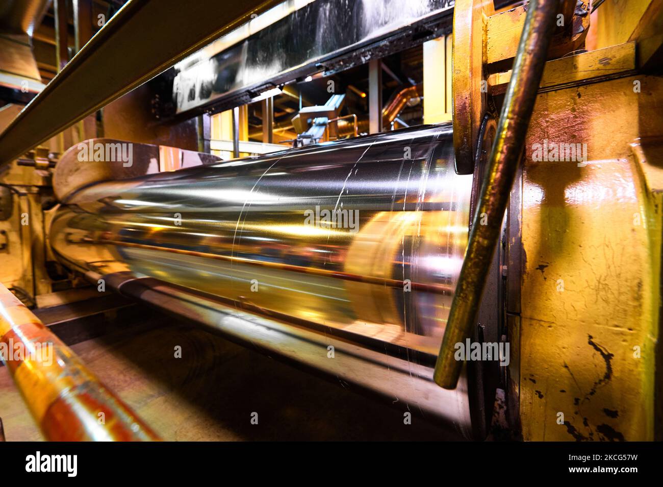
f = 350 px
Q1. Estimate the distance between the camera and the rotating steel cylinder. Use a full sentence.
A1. Relative to the camera, the rotating steel cylinder sits at a depth of 1.28 m.

